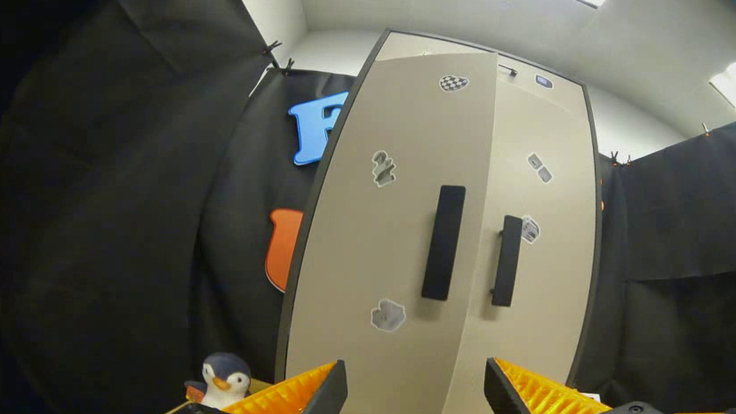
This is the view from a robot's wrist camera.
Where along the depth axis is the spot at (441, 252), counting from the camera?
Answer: Approximately 30.4 cm.
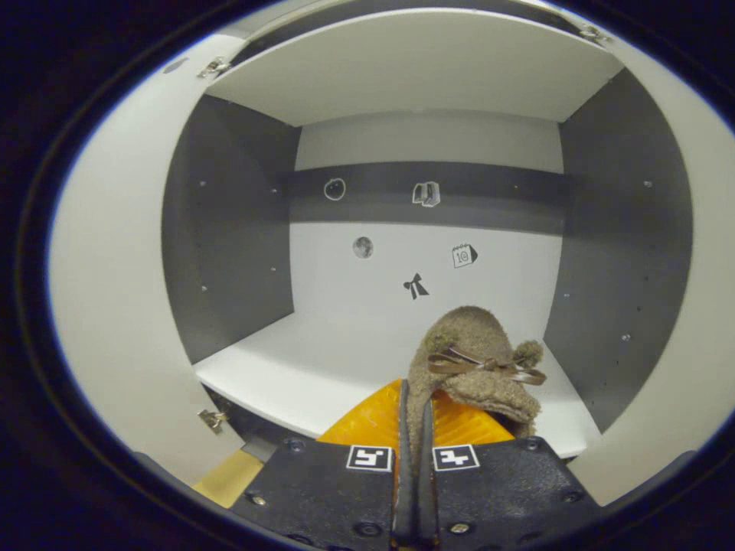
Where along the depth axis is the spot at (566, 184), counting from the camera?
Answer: Approximately 25.2 cm.
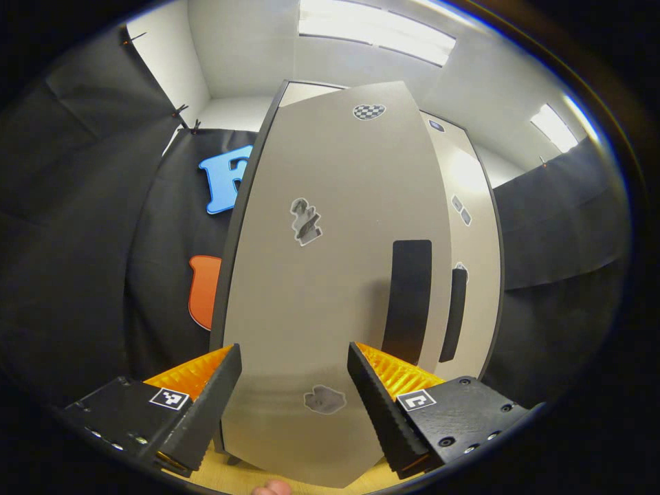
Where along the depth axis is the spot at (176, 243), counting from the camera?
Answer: Approximately 68.2 cm.
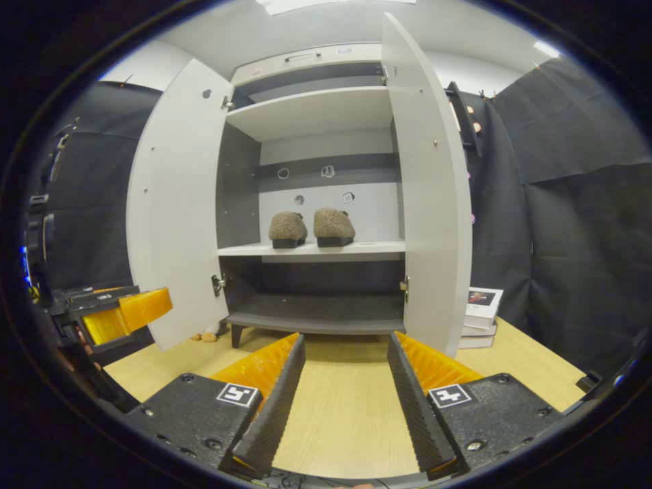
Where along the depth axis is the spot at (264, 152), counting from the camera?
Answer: Approximately 74.5 cm.
